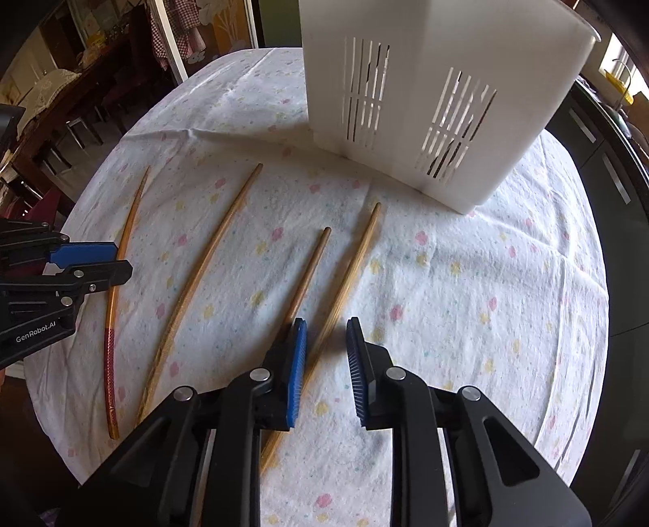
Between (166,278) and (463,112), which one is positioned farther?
(166,278)

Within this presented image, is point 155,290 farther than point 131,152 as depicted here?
No

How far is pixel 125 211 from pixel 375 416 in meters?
0.231

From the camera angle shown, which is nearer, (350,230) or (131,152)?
(350,230)

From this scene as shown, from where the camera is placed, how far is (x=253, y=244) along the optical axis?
147 mm

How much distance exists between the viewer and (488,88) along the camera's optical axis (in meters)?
0.070

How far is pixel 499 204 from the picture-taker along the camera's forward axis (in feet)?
0.522

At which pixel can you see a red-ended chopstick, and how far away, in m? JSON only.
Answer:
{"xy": [111, 310], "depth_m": 0.130}

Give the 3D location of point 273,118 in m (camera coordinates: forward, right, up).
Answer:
(0.193, -0.043, 0.134)

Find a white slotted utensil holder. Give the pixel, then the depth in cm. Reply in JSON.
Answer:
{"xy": [438, 93], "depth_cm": 9.0}

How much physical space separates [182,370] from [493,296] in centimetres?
19.8

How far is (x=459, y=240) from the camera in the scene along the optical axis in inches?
5.74

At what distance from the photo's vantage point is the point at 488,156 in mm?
103

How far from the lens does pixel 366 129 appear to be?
13.8cm

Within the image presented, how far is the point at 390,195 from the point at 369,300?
0.244 ft

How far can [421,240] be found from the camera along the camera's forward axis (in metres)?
0.144

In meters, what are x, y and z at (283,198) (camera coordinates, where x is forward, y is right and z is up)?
(0.159, -0.025, 0.046)

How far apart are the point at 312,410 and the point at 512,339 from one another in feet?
0.432

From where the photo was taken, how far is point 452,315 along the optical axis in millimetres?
131
